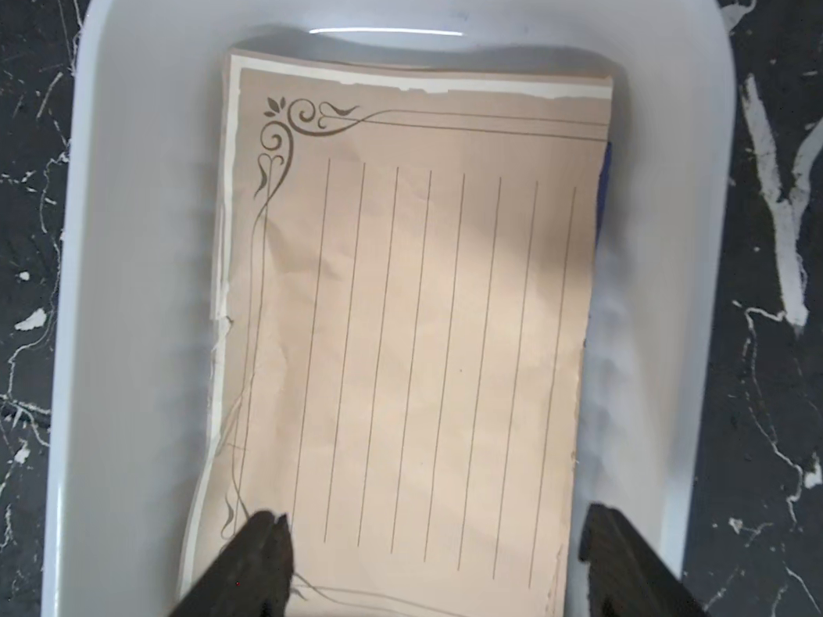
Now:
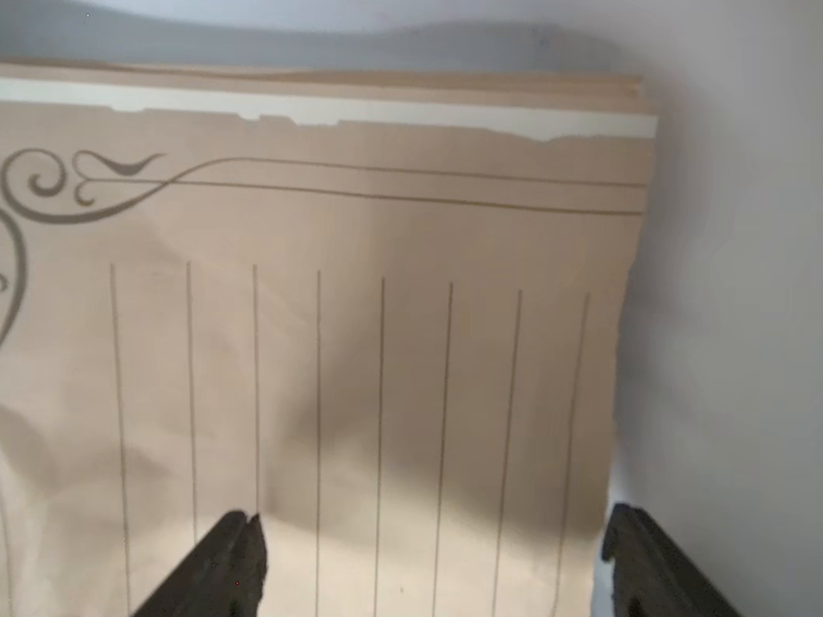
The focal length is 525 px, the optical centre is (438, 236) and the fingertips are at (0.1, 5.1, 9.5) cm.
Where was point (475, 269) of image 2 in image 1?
[513, 169]
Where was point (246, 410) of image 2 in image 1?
[384, 248]
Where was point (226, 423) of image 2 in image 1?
[372, 254]
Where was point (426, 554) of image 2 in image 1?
[478, 331]
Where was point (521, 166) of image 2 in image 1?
[539, 113]
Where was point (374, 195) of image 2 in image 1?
[463, 129]
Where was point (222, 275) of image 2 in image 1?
[380, 171]
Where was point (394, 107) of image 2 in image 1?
[476, 83]
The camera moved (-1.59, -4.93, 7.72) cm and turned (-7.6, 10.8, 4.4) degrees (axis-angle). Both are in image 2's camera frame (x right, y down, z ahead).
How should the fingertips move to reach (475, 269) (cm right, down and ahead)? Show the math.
In image 1: (513, 169)
Lens distortion: small
With the camera's turn undone = (513, 169) rotated by (7.6, -10.8, -4.4) degrees = (406, 95)
Parallax in y = 95 - 269 = -174 px
Pixels from centre = 95 - 236 = -141 px
Depth = (focal length * move down - pixels from centre * move ahead) / parallax = (525 * (-4.93) - (-141) * 7.72) / (-174) = (-2588.25 - (-1088.52)) / (-174) = -1499.73 / (-174) = 8.6 cm
Right of the camera = (x - centre x) * depth / focal length = (475 - 438) * 8.6 / 525 = 0.6 cm
Down from the camera = (y - centre y) * depth / focal length = (269 - 236) * 8.6 / 525 = 0.5 cm
From the fingertips = (right, down, depth) - fingertips = (0.6, 0.5, 8.6) - (0.1, 5.1, 9.5) = (0.5, -4.6, -0.9) cm
Would the fingertips close on that exact spot? no
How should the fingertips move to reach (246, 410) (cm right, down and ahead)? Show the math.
In image 1: (384, 248)
Lens distortion: small
With the camera's turn undone = (384, 248) rotated by (7.6, -10.8, -4.4) degrees = (279, 185)
Parallax in y = 185 - 410 = -225 px
Pixels from centre = 185 - 236 = -51 px
Depth = (focal length * move down - pixels from centre * move ahead) / parallax = (525 * (-4.93) - (-51) * 7.72) / (-225) = (-2588.25 - (-393.72)) / (-225) = -2194.53 / (-225) = 9.8 cm
Right of the camera ~ -3.6 cm
Down from the camera ~ 3.0 cm
From the fingertips = (right, down, depth) - fingertips = (-3.6, 3.0, 9.8) - (0.1, 5.1, 9.5) = (-3.7, -2.1, 0.3) cm
Would the fingertips close on that exact spot? maybe
